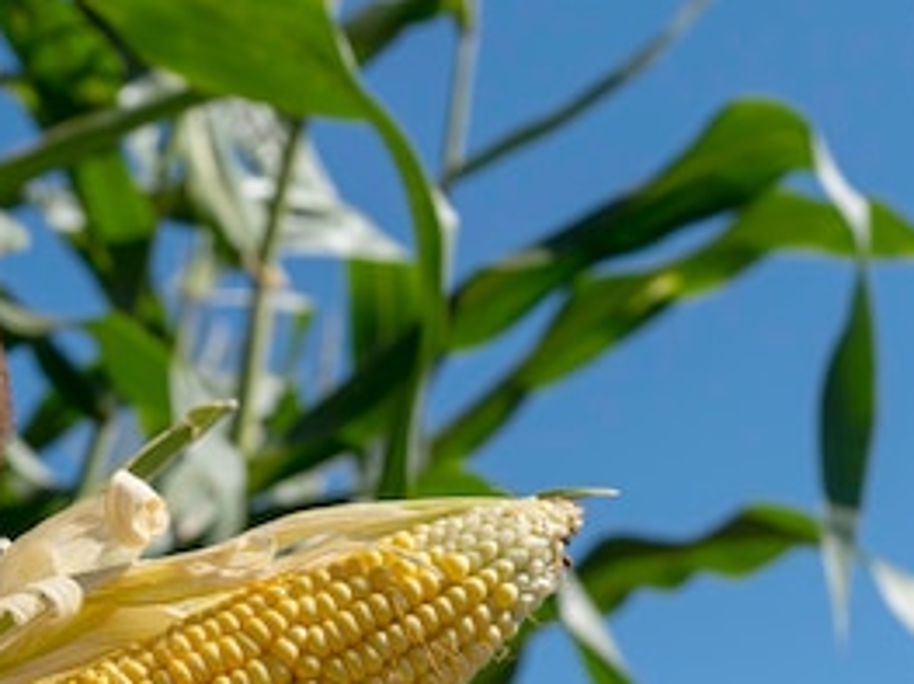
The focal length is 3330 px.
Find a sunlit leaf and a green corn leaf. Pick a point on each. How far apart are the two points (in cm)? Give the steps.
Sunlit leaf: pixel (644, 213), depth: about 163.8 cm
Green corn leaf: pixel (662, 293), depth: about 175.1 cm
Offset across the image: about 3.2 cm
Depth offset = 175.1 - 163.8 = 11.3 cm
Total distance = sqrt(offset across the image^2 + depth offset^2) = sqrt(3.2^2 + 11.3^2) = 11.7 cm
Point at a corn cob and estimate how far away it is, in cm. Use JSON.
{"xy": [300, 675], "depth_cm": 83.8}
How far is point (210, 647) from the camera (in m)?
0.835
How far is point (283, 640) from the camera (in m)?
0.837
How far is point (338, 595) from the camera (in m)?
0.843
